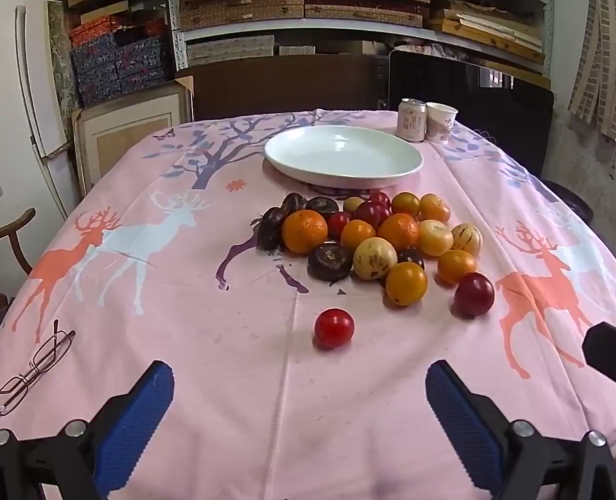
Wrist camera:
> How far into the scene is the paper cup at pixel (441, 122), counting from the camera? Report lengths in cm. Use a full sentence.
The distance from the camera to the paper cup at pixel (441, 122) is 58.5 centimetres.
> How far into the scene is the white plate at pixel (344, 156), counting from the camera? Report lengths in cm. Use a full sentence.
The distance from the camera to the white plate at pixel (344, 156) is 52.0 centimetres.
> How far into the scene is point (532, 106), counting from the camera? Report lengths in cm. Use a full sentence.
The distance from the camera to point (532, 106) is 115.4 centimetres.
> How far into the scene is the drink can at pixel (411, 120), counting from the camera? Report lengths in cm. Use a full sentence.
The distance from the camera to the drink can at pixel (411, 120) is 59.4 centimetres.
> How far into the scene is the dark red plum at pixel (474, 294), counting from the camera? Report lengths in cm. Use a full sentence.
The distance from the camera to the dark red plum at pixel (474, 294) is 23.7 centimetres.
